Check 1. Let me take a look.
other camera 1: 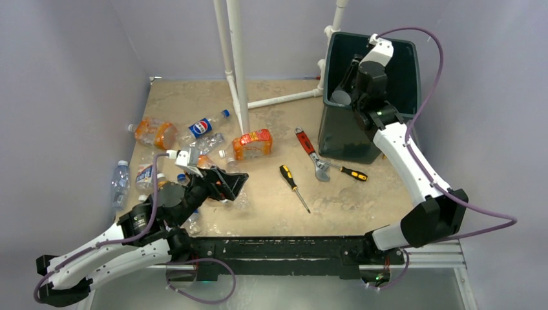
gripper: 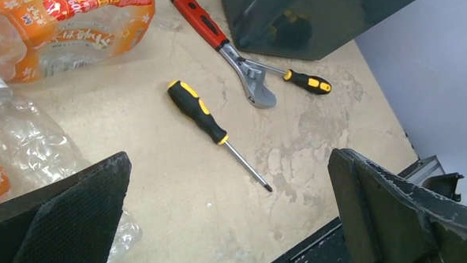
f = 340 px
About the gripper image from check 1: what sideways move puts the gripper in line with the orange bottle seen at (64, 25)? 15.9 centimeters to the left
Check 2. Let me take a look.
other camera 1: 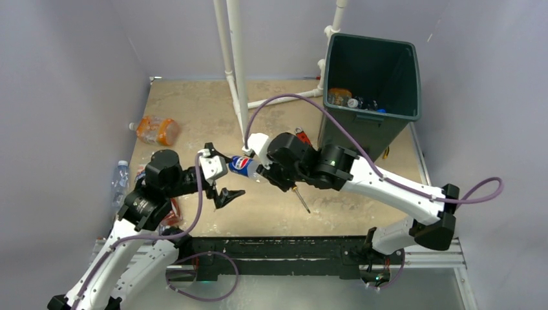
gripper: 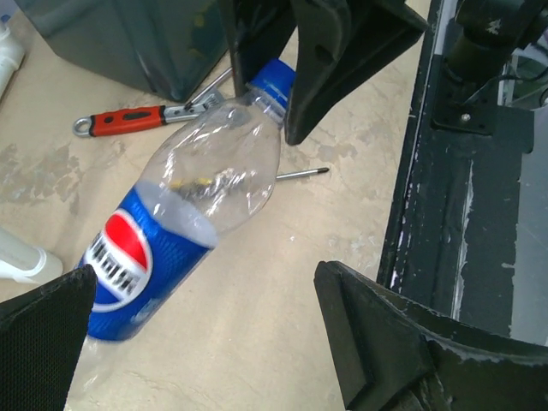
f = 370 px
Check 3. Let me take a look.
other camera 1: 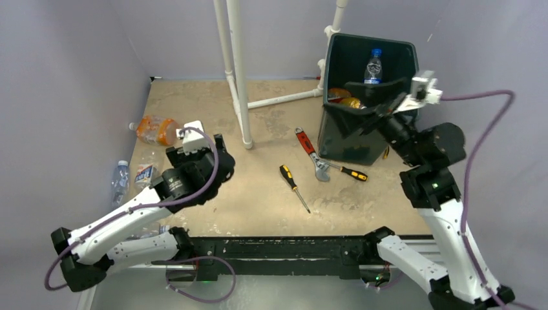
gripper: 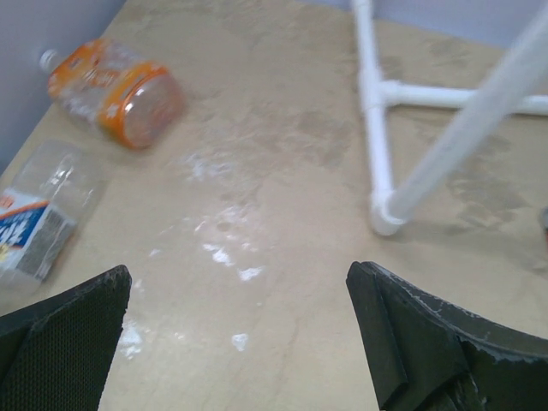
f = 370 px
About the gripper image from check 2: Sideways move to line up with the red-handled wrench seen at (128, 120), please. 13.4 centimeters to the left
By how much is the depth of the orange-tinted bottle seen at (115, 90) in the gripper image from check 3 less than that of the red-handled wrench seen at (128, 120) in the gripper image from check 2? 9.4 centimeters
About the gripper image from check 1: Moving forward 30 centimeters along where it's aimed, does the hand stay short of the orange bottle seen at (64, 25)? no
